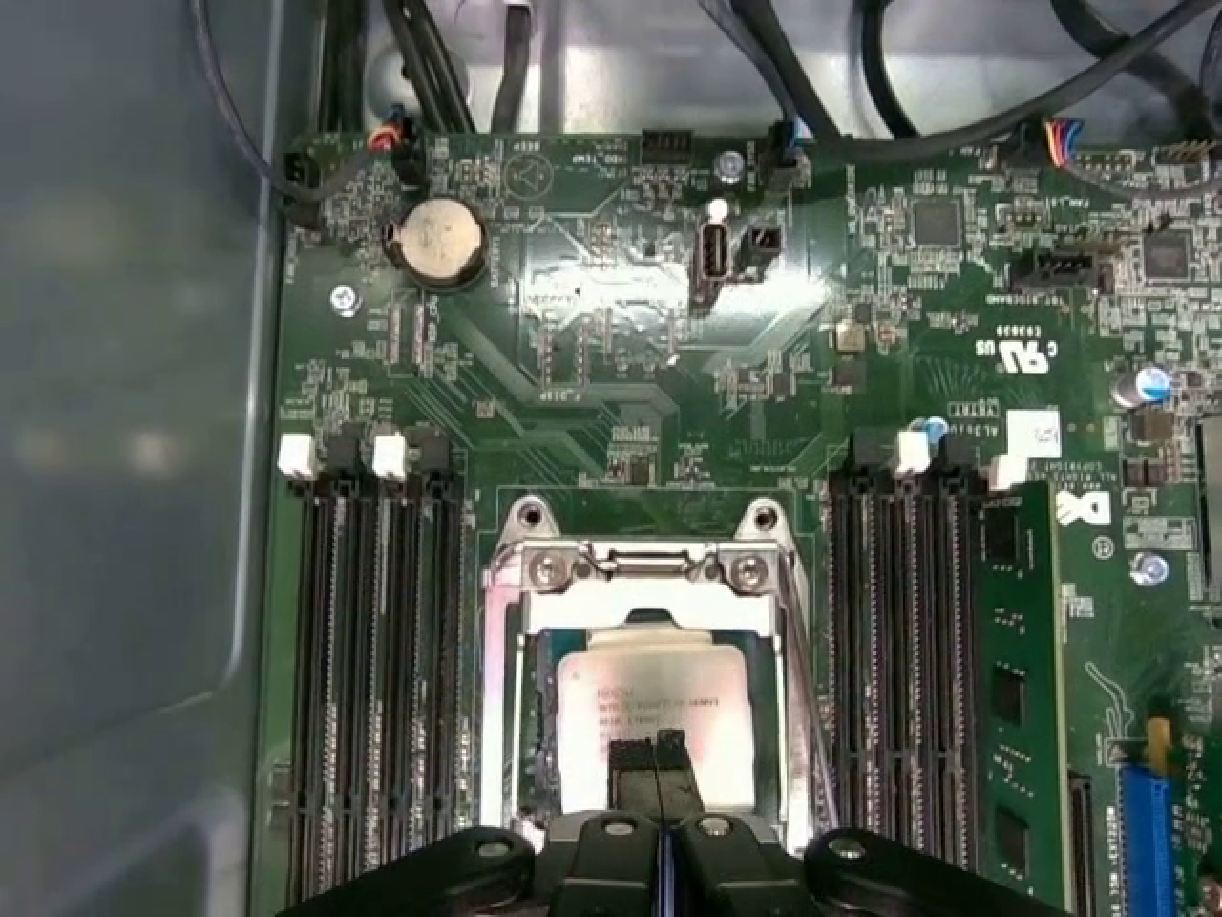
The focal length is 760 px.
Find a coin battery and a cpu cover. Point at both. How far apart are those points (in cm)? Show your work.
Coin battery: pixel (434, 237), depth ≈ 18.1 cm
Cpu cover: pixel (493, 688), depth ≈ 17.4 cm
Offset across the image ≈ 10.7 cm
Depth offset = 18.1 - 17.4 = 0.7 cm
Distance = √(offset across the image² + depth offset²) = √(10.7² + 0.7²) = 10.7 cm
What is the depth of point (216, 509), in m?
0.162
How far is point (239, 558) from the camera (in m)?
0.171
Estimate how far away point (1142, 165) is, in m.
0.191
